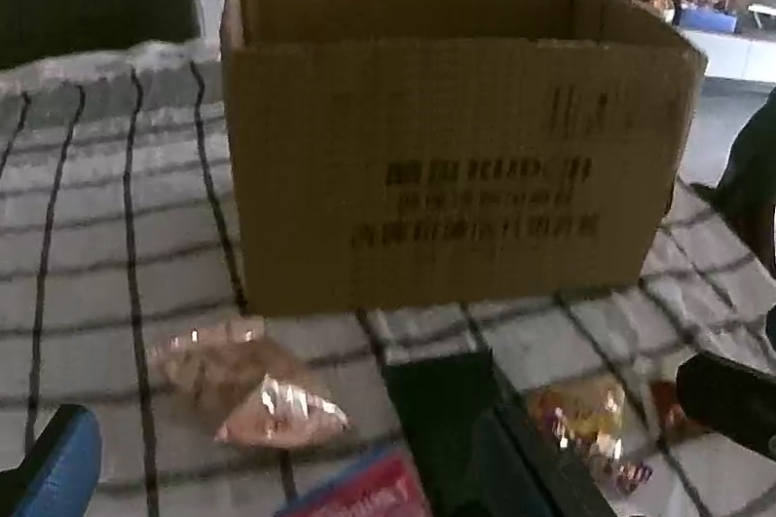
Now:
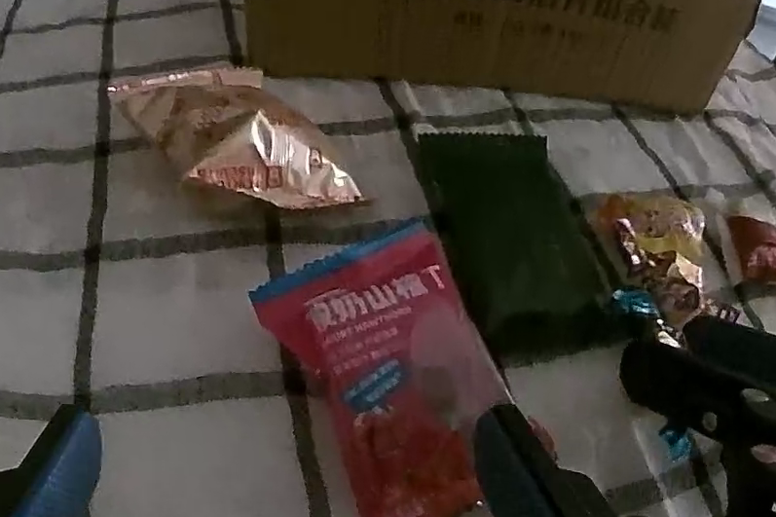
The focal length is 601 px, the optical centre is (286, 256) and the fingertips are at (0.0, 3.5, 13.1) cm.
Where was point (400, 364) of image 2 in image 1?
out of view
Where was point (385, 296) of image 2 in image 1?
[365, 508]
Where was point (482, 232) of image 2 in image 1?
[439, 440]
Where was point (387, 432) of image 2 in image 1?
out of view
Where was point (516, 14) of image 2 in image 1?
[461, 248]
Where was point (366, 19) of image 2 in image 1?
[342, 270]
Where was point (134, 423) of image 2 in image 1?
out of view
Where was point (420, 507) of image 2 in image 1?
out of view
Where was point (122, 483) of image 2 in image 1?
out of view
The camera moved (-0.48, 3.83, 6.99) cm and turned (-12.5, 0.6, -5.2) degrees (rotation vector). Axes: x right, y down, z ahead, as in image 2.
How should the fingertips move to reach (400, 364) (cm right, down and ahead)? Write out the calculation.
Same point in image 1: out of view, so can't triangulate
Estimated depth ≈ 14.4 cm
Right of the camera = (x − centre x) × depth ÷ focal length = (400 − 286) × 14.4 ÷ 601 = 2.7 cm
Down from the camera = (y − centre y) × depth ÷ focal length = (364 − 256) × 14.4 ÷ 601 = 2.6 cm
From the fingertips = (right, down, depth) − fingertips = (2.7, 2.6, 14.4) − (0.0, 3.5, 13.1) = (2.7, -0.9, 1.3) cm
Would closing now pinch that exact spot? maybe
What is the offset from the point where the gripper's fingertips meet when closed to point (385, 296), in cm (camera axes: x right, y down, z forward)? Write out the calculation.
Same point in image 1: (365, 508)
Lens distortion: too large to triangulate
Estimated depth ≈ 15.5 cm
Right of the camera = (x − centre x) × depth ÷ focal length = (385 − 286) × 15.5 ÷ 601 = 2.6 cm
Down from the camera = (y − centre y) × depth ÷ focal length = (296 − 256) × 15.5 ÷ 601 = 1.0 cm
From the fingertips = (right, down, depth) − fingertips = (2.6, 1.0, 15.5) − (0.0, 3.5, 13.1) = (2.6, -2.5, 2.4) cm
Would closing now pinch that exact spot? no
